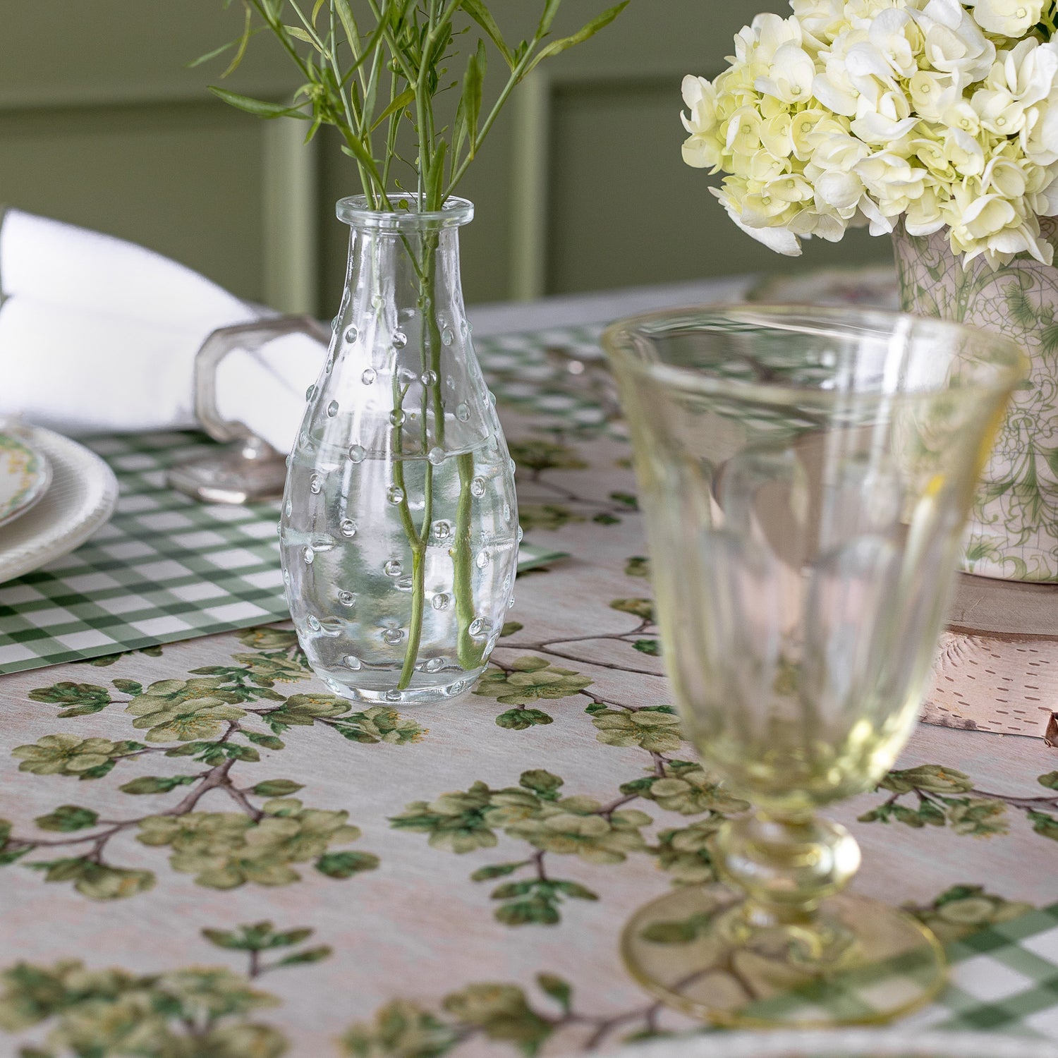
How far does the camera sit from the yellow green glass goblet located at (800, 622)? 454 millimeters
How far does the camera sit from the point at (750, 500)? 468 millimeters
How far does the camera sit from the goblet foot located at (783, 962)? 474 millimeters
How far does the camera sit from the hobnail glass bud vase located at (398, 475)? 577 millimeters
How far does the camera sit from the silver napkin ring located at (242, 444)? 828 millimeters
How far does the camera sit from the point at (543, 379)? 994 millimeters
